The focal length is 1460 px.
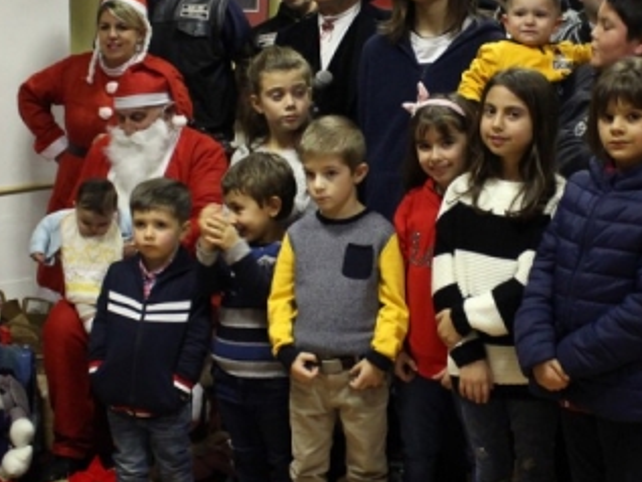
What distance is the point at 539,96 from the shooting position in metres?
3.16

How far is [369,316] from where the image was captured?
3.52 meters

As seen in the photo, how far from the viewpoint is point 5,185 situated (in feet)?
18.2

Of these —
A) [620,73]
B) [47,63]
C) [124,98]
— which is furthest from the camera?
[47,63]

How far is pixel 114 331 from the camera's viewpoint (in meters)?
3.83

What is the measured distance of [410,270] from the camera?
349cm

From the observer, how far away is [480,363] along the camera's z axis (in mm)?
3224

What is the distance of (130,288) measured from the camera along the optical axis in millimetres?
3836

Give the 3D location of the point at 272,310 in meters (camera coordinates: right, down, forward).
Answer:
(-0.12, 0.17, 3.59)

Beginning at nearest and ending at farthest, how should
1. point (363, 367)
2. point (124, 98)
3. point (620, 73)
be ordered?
point (620, 73)
point (363, 367)
point (124, 98)

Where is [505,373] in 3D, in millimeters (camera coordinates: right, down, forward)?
(409, 295, 3222)

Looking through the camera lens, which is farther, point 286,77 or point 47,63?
point 47,63

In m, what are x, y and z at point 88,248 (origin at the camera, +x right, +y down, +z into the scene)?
(-0.66, 0.02, 4.23)

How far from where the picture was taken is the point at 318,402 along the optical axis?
3.59 meters

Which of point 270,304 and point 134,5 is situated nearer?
point 270,304

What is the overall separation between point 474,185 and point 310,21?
1.32 m

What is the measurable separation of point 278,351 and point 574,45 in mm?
1043

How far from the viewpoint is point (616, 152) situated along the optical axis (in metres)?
2.94

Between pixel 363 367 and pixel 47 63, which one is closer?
pixel 363 367

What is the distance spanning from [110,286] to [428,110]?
3.37ft

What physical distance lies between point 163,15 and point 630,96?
2.39 meters

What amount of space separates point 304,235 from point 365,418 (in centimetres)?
47

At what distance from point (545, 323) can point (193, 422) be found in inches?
61.7
